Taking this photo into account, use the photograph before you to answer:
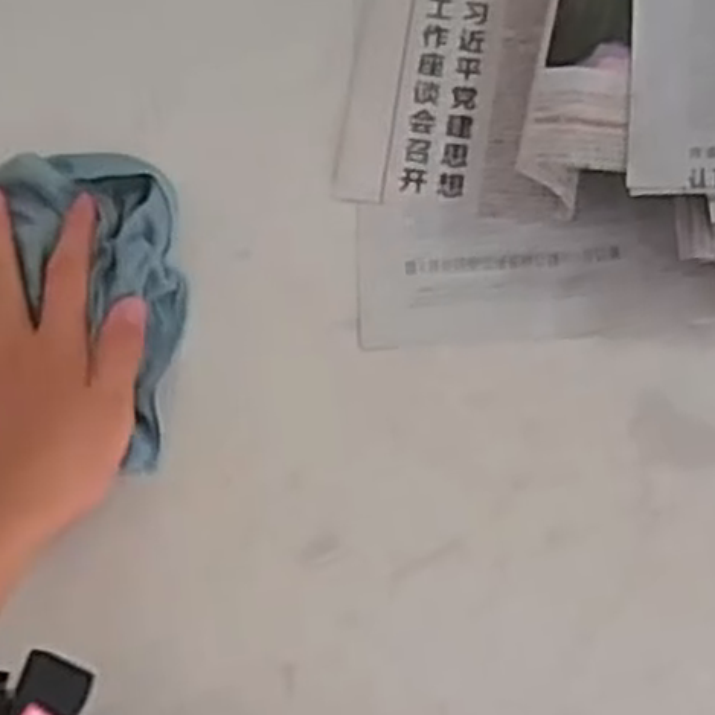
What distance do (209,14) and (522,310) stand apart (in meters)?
0.249

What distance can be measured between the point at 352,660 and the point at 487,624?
0.216 feet

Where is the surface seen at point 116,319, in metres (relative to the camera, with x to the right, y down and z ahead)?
(-0.116, -0.019, 0.572)

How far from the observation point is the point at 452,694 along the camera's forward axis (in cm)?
51.9

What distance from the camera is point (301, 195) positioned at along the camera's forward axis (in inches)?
23.35

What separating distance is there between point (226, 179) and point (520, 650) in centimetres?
28.7

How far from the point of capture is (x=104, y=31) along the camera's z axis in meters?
0.651

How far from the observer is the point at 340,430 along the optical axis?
1.840ft

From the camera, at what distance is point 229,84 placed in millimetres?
623

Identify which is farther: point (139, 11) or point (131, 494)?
point (139, 11)

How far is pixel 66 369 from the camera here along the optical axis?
55.7 centimetres

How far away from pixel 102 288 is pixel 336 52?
0.581 ft

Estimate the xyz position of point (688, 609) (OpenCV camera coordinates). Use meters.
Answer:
(0.158, 0.120, 0.512)

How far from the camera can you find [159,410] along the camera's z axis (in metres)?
0.570

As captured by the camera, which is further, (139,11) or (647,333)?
(139,11)

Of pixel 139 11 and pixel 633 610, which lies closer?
pixel 633 610

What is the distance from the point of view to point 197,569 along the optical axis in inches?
21.59

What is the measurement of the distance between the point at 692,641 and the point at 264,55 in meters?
0.384

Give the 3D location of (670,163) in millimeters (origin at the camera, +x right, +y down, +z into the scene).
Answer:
(139, -87, 481)

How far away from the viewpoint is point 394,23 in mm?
610

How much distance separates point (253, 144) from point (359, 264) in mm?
90
